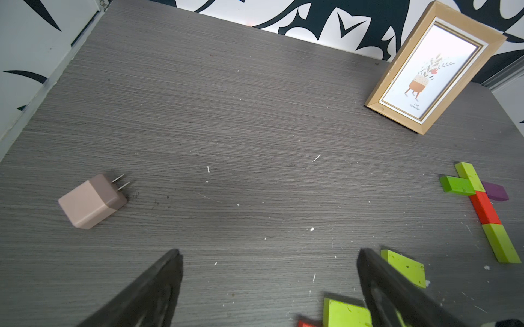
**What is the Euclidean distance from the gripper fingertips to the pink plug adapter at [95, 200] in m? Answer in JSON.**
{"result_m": 0.221}

